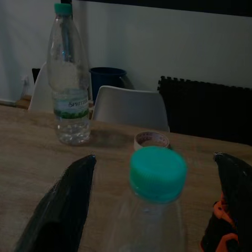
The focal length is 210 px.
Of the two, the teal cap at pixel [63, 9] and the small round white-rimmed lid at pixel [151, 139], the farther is the small round white-rimmed lid.
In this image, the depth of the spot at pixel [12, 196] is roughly 0.351 meters.
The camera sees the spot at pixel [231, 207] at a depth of 0.087 meters.
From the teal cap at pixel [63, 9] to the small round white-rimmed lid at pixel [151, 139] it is 0.337 meters.
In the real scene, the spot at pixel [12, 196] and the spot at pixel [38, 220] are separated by 0.329 meters, point to point.
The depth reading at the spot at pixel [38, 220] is 0.071 meters.
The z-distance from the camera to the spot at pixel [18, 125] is 0.563 meters.
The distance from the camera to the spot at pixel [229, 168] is 0.092 meters.
